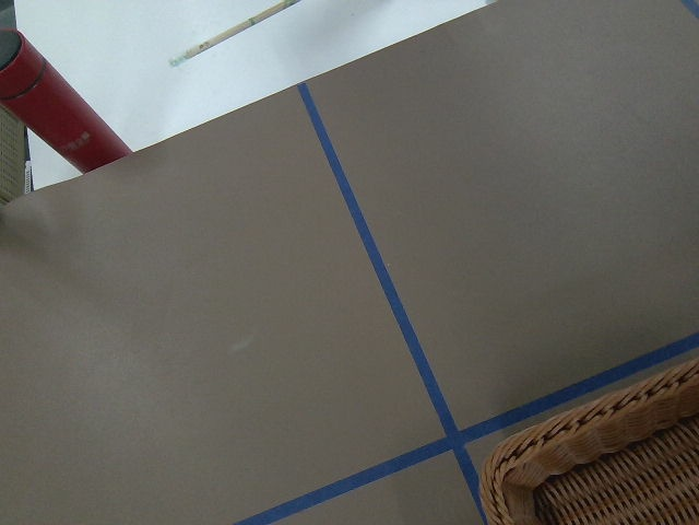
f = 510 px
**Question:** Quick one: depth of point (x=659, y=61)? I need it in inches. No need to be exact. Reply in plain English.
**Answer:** About 20 inches from the camera.

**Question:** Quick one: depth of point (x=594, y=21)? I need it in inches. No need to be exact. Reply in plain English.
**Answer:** About 21 inches from the camera.

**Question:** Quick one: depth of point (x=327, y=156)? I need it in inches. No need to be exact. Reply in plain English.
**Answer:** About 21 inches from the camera.

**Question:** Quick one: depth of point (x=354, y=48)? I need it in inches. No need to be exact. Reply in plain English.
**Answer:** About 28 inches from the camera.

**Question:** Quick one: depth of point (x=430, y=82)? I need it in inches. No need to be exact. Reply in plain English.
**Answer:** About 21 inches from the camera.

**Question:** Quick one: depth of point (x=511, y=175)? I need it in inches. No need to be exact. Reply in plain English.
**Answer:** About 19 inches from the camera.

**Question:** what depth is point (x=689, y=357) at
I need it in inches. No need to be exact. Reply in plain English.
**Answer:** It's about 15 inches away.

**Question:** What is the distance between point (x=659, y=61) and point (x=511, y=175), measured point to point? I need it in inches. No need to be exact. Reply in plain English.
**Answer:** Estimated: 8 inches.

